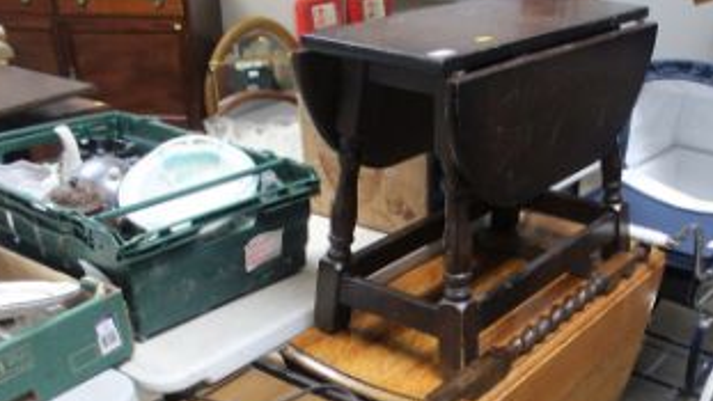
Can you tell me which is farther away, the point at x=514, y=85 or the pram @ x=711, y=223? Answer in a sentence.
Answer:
The pram @ x=711, y=223 sits farther back.
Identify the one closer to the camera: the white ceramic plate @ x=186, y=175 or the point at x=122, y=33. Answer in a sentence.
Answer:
That's the white ceramic plate @ x=186, y=175.
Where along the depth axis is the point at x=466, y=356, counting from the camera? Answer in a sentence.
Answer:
The point at x=466, y=356 sits about 2.0m away.
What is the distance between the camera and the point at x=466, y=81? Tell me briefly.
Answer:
Depth: 1.9m.
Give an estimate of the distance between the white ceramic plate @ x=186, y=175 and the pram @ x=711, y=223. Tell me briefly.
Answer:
About 1.3m, straight-line.
